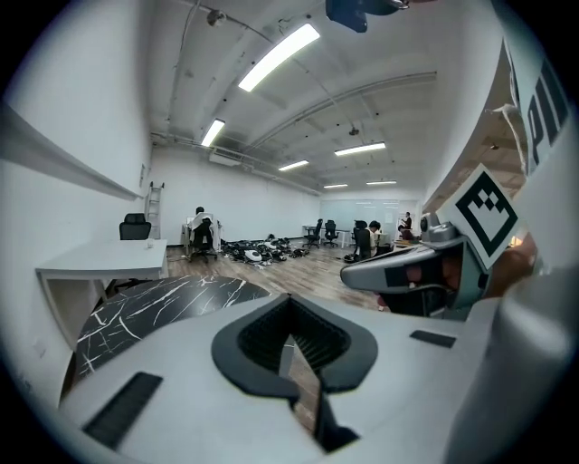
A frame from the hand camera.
Prompt: Which one is closer up, the surface at (227, 278) or the surface at (388, 205)?
Response: surface at (227, 278)

Prompt: From where the camera is, is the surface at (306, 220) the more distant one compared to the surface at (174, 214)? (yes/no)
Response: Yes

Prompt: What distance is the surface at (386, 234) from the camera at in metres? Number only.
Response: 4.96

